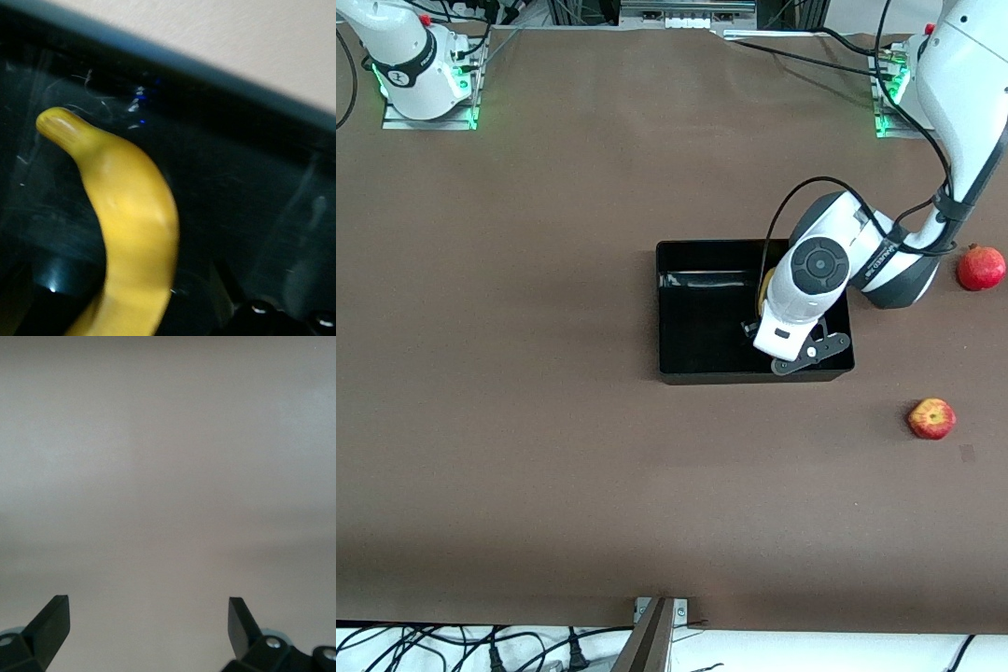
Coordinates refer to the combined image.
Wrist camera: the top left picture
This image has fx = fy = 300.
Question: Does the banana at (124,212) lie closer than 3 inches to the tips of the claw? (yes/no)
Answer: yes

